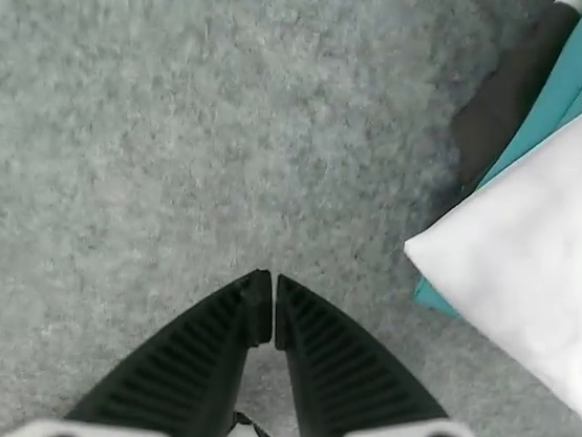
Of the point at (517,120) and the point at (149,142), the more distant from the viewpoint is the point at (149,142).
In this image, the depth of the point at (333,237) is roughly 9.1 inches.
The distance from the camera to the point at (234,16) is 7.7 inches.
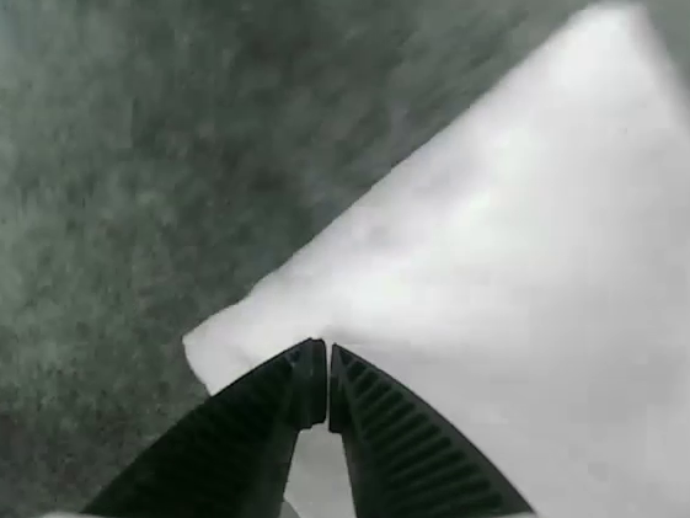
Of the point at (215,464) and the point at (637,335), the more distant from the viewpoint is the point at (637,335).
In this image, the depth of the point at (252,354) is roughly 6.5 inches.
The distance from the camera to the point at (488,277) is 6.6 inches.
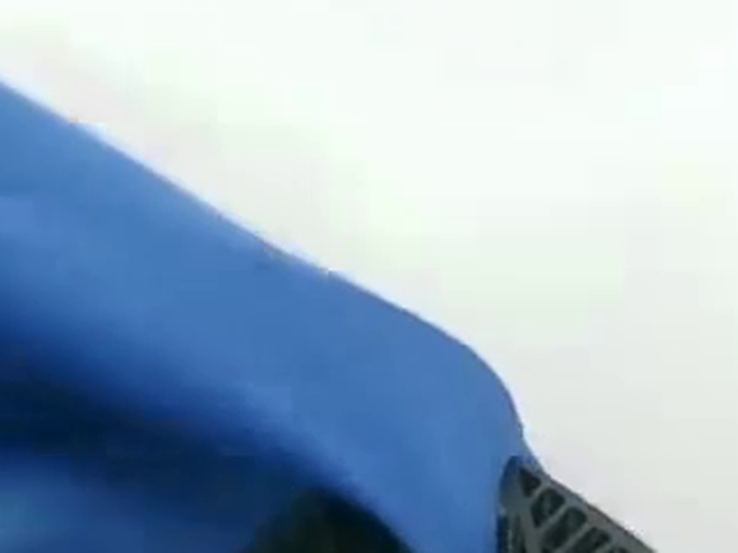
In this image, the depth of the point at (306,21) is roughly 18.1 inches.
The distance from the camera to the point at (449,105) is 18.3 inches.
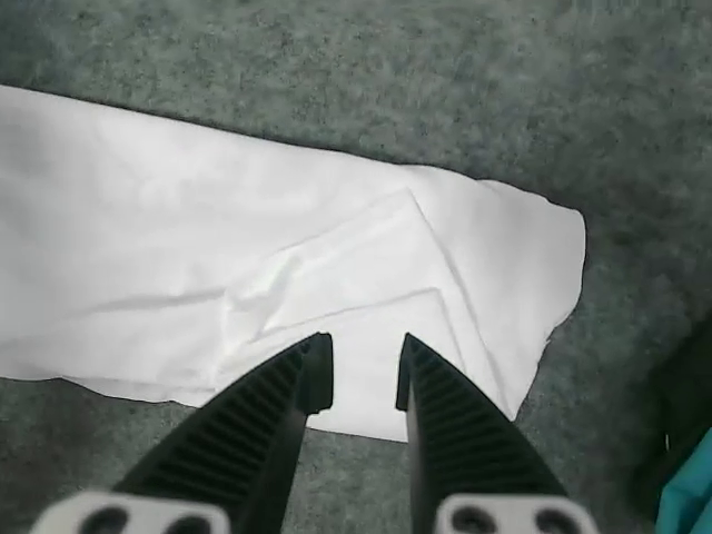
In this image, the depth of the point at (199,152) is roughly 9.8 inches.
The distance from the camera to the point at (66,423) is 10.2 inches.
